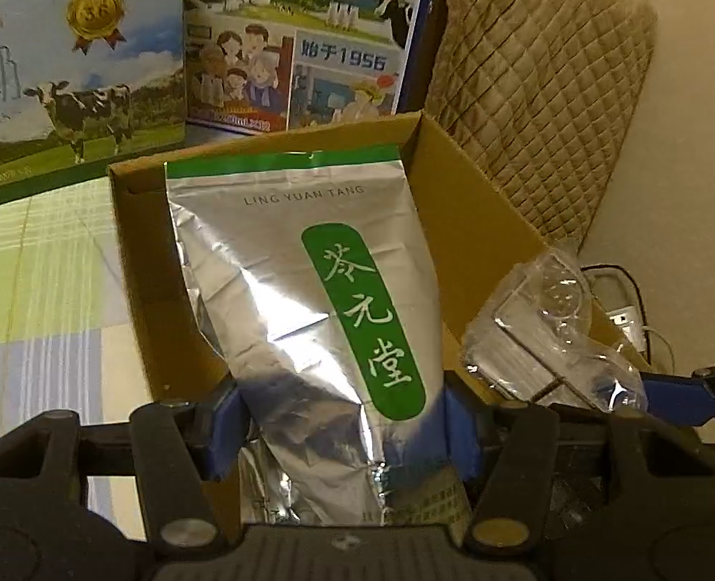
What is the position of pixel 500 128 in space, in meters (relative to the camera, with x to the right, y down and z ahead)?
(0.178, -0.198, 0.625)

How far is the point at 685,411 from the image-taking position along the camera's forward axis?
0.174 metres

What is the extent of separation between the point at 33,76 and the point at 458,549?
429 mm

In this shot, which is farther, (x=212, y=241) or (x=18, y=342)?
(x=18, y=342)

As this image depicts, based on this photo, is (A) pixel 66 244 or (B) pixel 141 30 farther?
(A) pixel 66 244

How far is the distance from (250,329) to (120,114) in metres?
0.365

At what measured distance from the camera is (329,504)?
0.120 metres

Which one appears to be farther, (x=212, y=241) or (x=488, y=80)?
(x=488, y=80)

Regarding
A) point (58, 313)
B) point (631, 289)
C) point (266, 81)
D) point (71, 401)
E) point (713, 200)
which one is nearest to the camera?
point (71, 401)

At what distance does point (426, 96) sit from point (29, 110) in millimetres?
414

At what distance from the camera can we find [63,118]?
376mm

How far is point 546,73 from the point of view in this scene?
61.6cm

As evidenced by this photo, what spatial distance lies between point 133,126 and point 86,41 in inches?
3.72

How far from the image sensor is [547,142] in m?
0.701

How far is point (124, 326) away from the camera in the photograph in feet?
1.159

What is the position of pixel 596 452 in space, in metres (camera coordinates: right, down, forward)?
(0.041, 0.029, 0.083)

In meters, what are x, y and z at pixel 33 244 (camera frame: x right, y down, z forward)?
(-0.267, -0.034, 0.382)

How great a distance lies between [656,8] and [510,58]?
316 millimetres

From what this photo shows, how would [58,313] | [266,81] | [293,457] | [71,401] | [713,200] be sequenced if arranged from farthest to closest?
1. [713,200]
2. [266,81]
3. [58,313]
4. [71,401]
5. [293,457]

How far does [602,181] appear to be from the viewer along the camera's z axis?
810 mm

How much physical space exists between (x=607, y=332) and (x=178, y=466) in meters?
0.232

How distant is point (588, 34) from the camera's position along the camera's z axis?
0.598 meters

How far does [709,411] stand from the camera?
166 millimetres
